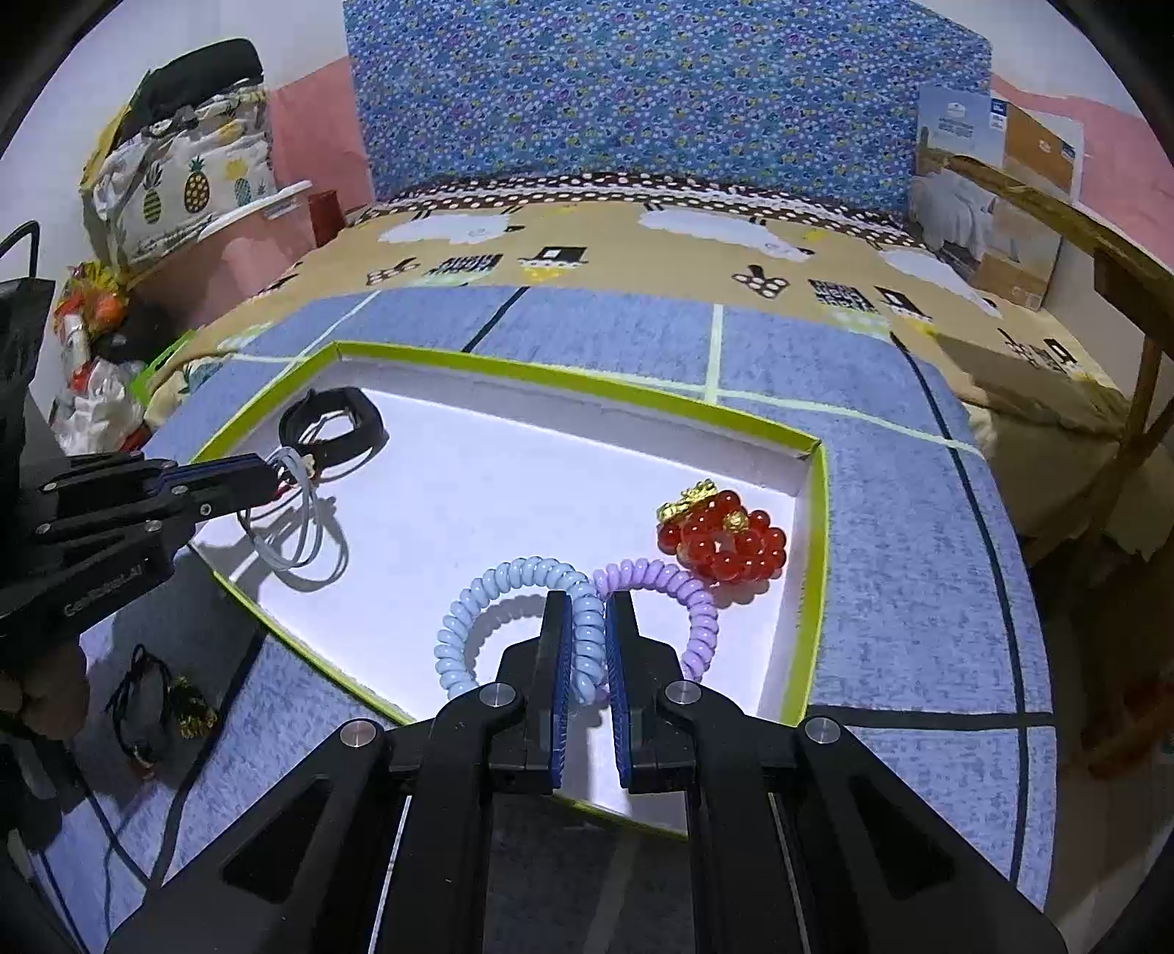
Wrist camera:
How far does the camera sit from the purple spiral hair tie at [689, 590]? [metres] In this image, the depth of the purple spiral hair tie at [689, 590] is roughly 0.147 meters.
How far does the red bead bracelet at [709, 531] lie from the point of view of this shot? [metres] The photo places the red bead bracelet at [709, 531] at a depth of 0.153 meters.
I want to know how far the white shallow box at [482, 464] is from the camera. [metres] The camera sees the white shallow box at [482, 464] at a depth of 0.204 meters.
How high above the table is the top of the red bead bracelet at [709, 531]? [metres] The top of the red bead bracelet at [709, 531] is 0.020 meters above the table.
